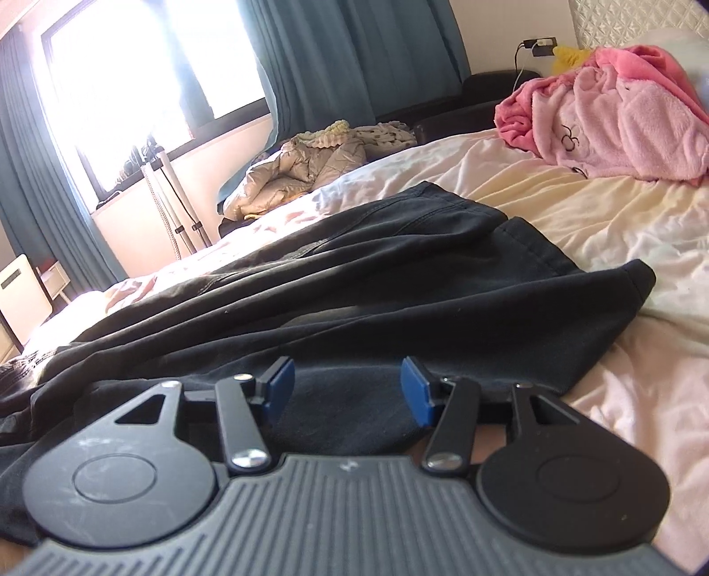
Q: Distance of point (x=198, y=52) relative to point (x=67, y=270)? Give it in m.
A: 1.536 meters
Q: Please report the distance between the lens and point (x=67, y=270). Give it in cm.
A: 152.6 centimeters
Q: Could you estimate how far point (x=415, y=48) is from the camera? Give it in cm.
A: 148.7 centimeters
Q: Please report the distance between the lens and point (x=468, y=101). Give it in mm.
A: 1559 millimeters
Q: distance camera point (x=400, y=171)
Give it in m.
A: 0.610 meters
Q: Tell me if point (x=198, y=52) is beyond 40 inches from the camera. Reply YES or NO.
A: YES
